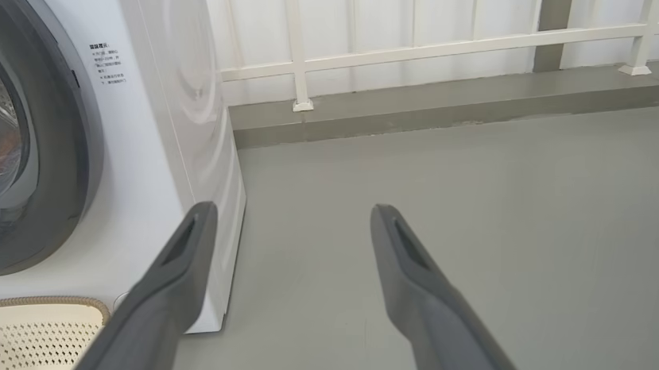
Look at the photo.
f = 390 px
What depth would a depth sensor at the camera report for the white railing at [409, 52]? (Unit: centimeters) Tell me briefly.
Depth: 118.7 cm.
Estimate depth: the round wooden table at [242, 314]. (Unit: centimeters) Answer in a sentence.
I don't see a round wooden table.
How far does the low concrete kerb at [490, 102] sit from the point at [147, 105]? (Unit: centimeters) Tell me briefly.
Roughly 106.8 cm in a straight line.
